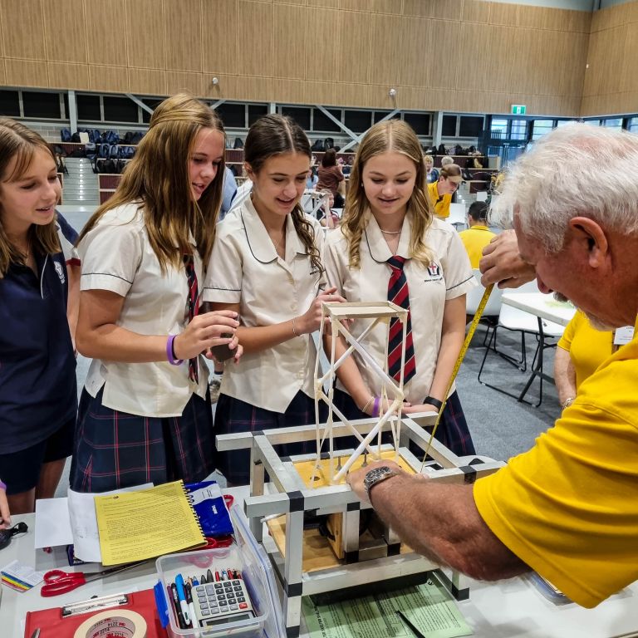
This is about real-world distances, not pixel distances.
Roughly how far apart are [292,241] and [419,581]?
3.36ft

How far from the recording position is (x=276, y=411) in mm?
1749

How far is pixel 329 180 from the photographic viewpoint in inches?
341

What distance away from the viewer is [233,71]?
537 inches

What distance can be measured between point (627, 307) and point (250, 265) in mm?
1079

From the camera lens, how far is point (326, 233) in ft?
6.60

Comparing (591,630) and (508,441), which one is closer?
(591,630)

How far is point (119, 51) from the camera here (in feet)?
42.7

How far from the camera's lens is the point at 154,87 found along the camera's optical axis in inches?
527

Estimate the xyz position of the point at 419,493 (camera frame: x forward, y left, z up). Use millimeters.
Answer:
(941, -160, -278)

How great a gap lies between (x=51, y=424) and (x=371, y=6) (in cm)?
1480

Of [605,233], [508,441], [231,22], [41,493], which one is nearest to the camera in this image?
[605,233]

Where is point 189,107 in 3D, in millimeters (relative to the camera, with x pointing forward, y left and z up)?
(1604, 352, 576)

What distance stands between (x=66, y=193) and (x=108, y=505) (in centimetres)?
1323

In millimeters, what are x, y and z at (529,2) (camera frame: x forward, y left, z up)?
(15273, -5461, 8197)

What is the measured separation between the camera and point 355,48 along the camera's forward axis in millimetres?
14305

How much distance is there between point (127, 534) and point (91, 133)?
540 inches

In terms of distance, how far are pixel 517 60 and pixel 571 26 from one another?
1.72 metres

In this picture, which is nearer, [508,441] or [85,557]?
[85,557]

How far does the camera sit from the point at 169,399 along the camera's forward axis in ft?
5.28

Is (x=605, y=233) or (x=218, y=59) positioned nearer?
(x=605, y=233)

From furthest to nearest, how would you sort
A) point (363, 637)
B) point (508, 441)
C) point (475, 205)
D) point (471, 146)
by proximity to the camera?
point (471, 146)
point (475, 205)
point (508, 441)
point (363, 637)

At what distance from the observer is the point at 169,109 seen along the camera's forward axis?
1594mm
